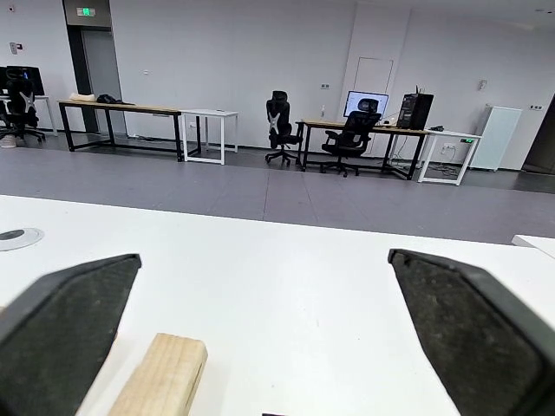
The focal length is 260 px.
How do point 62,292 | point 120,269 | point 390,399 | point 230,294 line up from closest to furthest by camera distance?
point 62,292 < point 120,269 < point 390,399 < point 230,294

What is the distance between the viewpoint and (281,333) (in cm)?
23.2

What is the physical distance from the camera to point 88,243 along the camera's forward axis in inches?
13.26

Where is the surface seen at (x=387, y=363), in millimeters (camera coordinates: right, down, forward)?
(91, 111, 213)

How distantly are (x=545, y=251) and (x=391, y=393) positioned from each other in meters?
0.45

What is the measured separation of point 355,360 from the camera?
0.21 metres

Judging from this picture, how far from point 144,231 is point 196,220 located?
0.07 meters

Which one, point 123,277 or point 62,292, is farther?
point 123,277

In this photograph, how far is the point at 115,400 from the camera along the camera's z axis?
15.6 cm

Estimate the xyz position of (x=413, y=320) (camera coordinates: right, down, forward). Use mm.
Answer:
(44, 30, 84)

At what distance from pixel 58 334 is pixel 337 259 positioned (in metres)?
0.32

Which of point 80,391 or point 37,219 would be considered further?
point 37,219

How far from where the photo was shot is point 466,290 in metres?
0.06

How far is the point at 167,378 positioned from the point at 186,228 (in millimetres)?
245

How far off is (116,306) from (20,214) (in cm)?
45.2

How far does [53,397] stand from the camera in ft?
0.17

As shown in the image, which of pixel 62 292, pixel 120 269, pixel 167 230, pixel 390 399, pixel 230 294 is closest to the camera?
pixel 62 292

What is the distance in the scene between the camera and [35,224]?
0.37 m

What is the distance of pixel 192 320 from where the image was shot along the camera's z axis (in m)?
0.24

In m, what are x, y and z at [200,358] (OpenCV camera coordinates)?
(-0.052, 0.093, 0.186)

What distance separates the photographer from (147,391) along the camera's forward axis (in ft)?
0.53

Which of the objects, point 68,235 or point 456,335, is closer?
point 456,335

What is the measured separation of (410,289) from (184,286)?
9.46 inches
